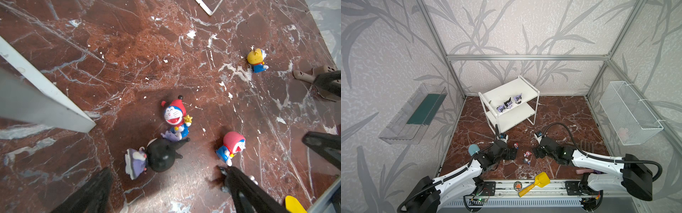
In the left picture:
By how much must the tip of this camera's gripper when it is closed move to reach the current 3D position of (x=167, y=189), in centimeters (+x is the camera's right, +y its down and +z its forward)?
(-0.3, 4.4, 5.1)

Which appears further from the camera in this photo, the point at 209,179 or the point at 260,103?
the point at 260,103

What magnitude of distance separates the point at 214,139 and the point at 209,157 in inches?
1.01

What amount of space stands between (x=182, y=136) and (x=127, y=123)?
2.71 inches

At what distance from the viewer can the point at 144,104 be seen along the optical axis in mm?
159

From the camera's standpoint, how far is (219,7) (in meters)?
0.261

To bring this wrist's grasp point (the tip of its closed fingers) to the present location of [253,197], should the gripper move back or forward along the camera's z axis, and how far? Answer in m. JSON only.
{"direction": "back", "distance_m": 0.027}

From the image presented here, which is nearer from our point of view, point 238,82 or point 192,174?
point 192,174

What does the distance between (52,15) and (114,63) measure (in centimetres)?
8.6

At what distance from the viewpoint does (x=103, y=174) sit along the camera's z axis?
0.279 ft

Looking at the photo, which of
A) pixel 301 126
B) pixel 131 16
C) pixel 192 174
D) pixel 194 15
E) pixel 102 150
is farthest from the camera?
pixel 301 126

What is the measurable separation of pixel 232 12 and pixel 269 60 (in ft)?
0.449

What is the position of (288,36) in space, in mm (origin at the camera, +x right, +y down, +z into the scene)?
(341, -186, 341)

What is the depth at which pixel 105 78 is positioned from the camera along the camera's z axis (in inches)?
5.88

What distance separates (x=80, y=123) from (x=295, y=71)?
17.64 inches

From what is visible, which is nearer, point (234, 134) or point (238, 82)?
point (234, 134)

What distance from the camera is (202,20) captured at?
233mm

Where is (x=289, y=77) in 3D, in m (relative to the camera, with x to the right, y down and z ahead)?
(0.295, -0.066, 0.294)

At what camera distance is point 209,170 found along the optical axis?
0.169 meters

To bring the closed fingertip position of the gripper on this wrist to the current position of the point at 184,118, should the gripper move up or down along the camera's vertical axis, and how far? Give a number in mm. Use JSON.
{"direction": "up", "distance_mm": 37}

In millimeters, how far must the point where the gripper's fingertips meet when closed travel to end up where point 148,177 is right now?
60

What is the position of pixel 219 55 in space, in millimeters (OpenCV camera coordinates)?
(95, -89, 227)

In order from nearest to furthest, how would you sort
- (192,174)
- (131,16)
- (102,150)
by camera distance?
1. (102,150)
2. (192,174)
3. (131,16)

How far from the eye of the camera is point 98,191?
0.257 feet

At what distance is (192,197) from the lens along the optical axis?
0.501 ft

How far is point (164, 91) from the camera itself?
172 millimetres

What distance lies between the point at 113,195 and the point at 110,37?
181mm
